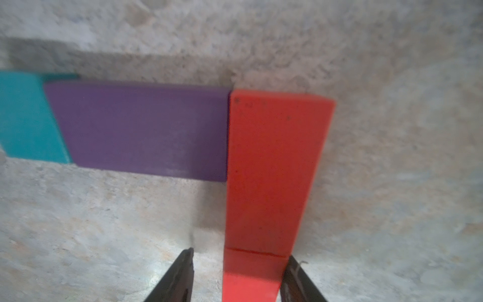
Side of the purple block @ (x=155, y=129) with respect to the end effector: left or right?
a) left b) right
a)
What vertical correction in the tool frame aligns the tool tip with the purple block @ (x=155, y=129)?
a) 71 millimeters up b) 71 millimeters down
a)
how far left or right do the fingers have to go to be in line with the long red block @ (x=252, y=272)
8 millimeters to the right.
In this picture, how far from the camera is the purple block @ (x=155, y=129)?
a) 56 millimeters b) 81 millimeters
a)
